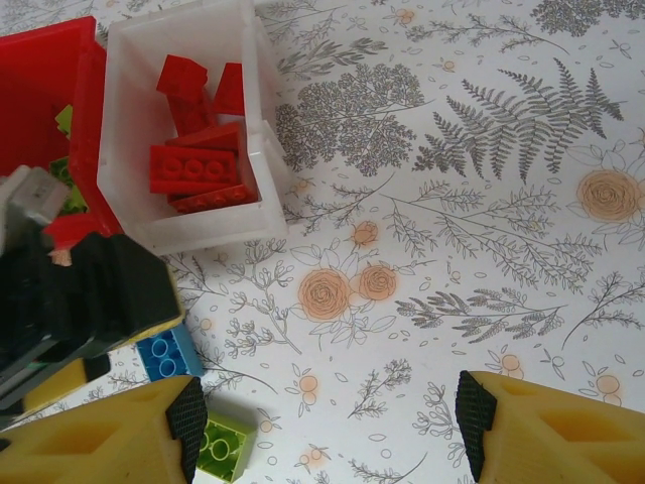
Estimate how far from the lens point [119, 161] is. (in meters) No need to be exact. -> 0.28 m
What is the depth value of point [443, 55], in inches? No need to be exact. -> 13 in
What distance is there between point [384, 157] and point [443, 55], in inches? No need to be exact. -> 4 in
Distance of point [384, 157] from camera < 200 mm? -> Nope
